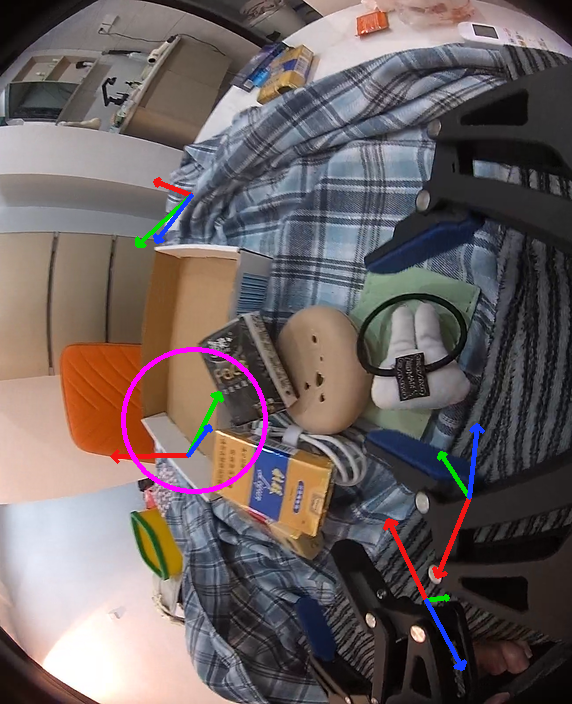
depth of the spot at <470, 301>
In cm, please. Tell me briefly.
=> About 11.7 cm.
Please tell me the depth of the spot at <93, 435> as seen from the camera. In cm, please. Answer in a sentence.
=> I'd say 54.1 cm.
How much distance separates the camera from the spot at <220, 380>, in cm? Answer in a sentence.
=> The spot at <220, 380> sits about 17.3 cm away.
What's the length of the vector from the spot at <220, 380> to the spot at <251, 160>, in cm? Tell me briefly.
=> Estimated: 18.8 cm.
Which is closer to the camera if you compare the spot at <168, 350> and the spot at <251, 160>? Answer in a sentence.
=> The spot at <251, 160> is nearer the lens.
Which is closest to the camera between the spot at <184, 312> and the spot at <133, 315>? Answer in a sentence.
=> That's the spot at <184, 312>.
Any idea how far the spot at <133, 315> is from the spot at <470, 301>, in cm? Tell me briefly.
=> Approximately 106.0 cm.
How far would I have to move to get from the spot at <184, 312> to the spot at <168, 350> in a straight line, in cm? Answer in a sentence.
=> I'd say 6.6 cm.
